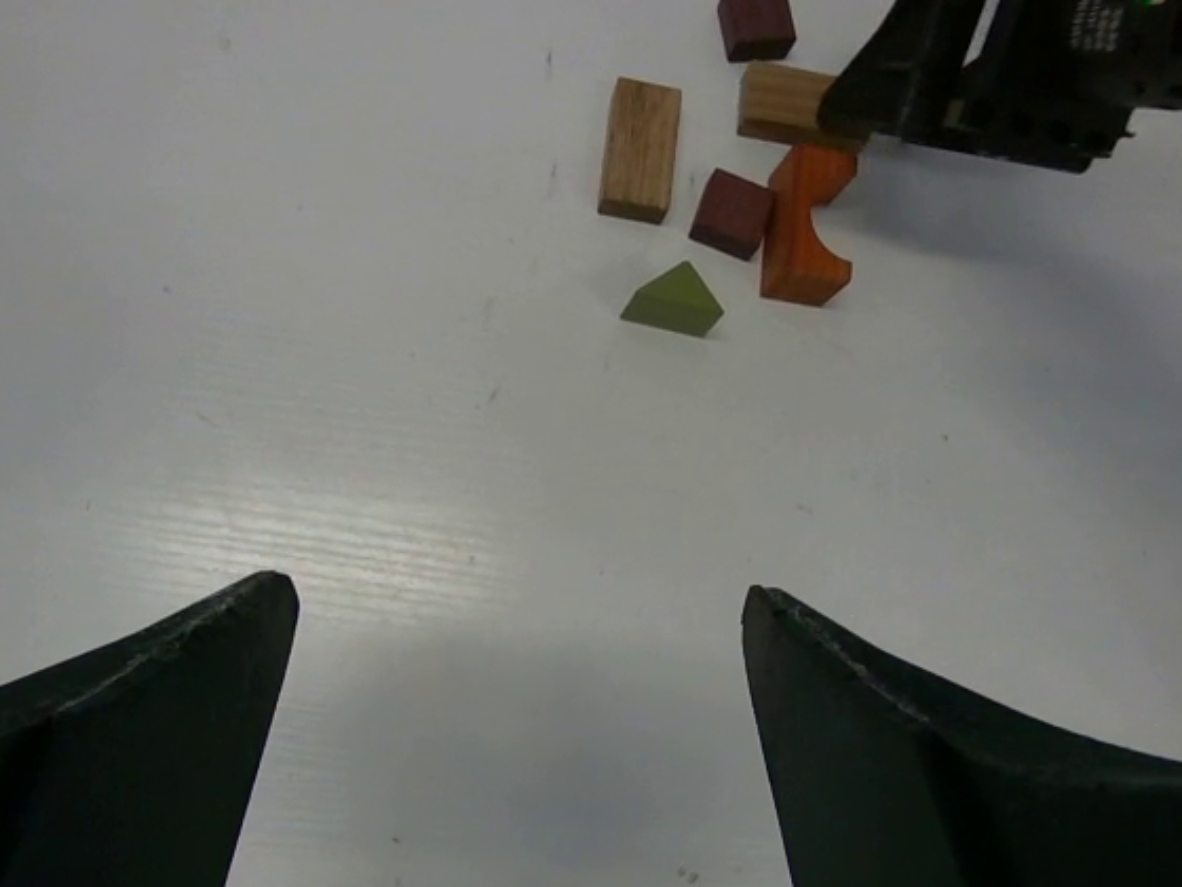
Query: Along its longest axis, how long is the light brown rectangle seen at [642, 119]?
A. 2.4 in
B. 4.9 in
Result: A
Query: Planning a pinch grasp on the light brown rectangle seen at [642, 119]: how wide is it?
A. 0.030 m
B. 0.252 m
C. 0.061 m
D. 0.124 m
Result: A
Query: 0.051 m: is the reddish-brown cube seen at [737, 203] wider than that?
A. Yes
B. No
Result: B
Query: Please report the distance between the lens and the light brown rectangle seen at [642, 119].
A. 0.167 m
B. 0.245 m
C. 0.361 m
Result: C
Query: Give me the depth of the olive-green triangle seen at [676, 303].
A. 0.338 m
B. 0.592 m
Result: A
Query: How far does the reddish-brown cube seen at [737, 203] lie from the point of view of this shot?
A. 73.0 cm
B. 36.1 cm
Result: B
